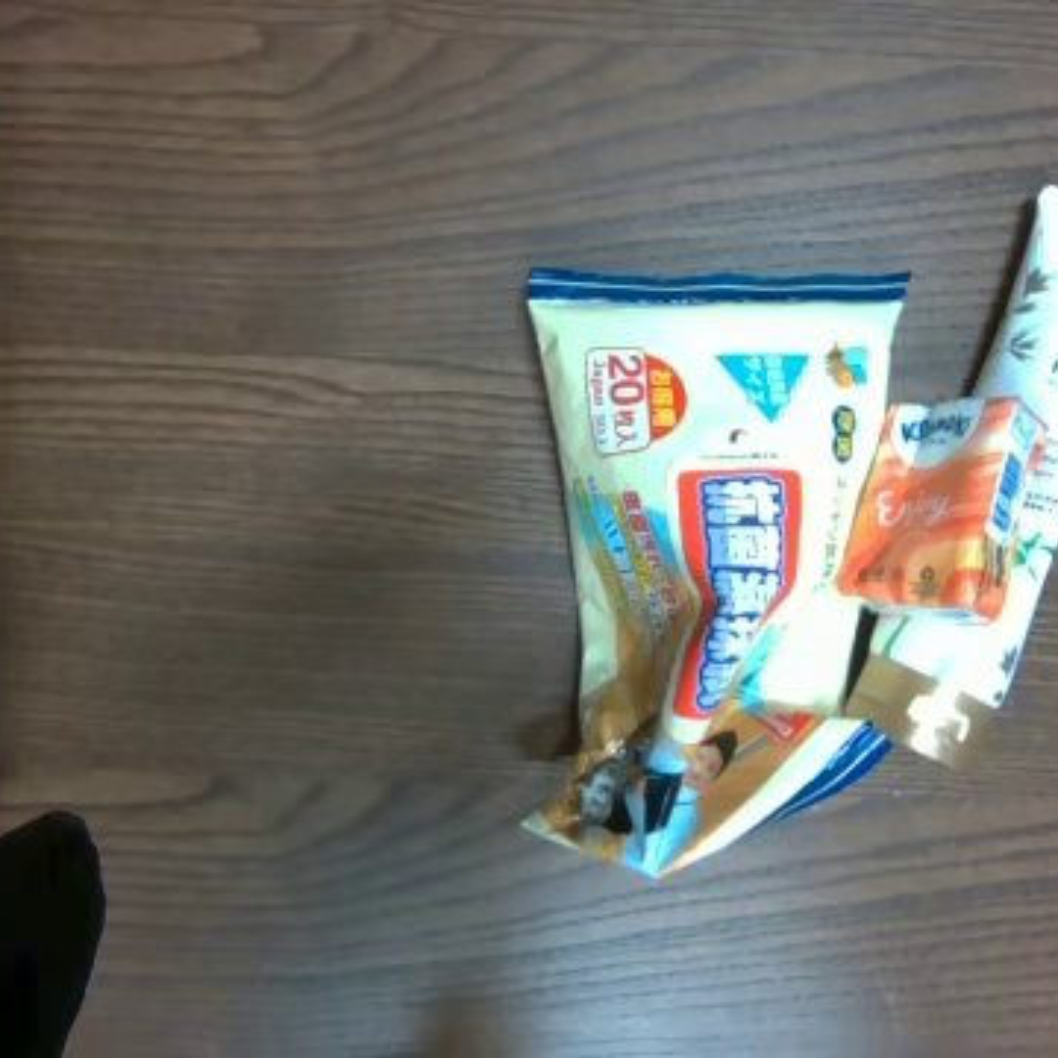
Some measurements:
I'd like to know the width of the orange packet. That'd be about 5.0cm.
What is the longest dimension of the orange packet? Roughly 8.2cm at its longest.
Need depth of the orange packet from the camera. Looks like 32.9cm.
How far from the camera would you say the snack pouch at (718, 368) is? The depth is 32.8cm.
